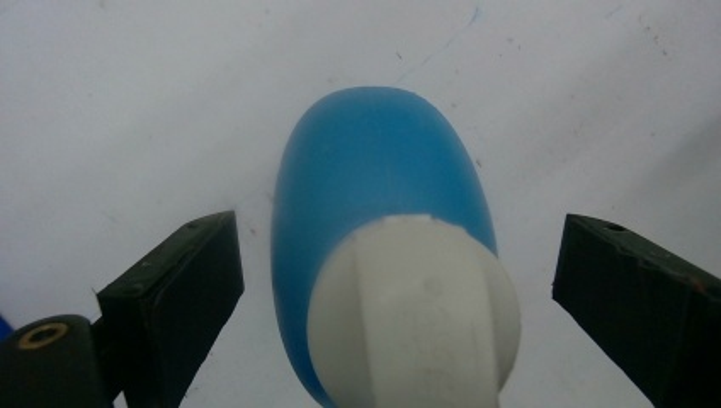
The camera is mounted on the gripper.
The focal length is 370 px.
Is the distance from the camera to the point at (648, 126) smaller than the distance from the camera to the bottle near (374, 162)? -> no
Are the camera and the point at (703, 337) separated by more than 0.035 m? -> yes
Work out how far the point at (631, 191) is from the camera's viewpoint. In meters, please. Answer in a sentence. -> That's 0.256 m.
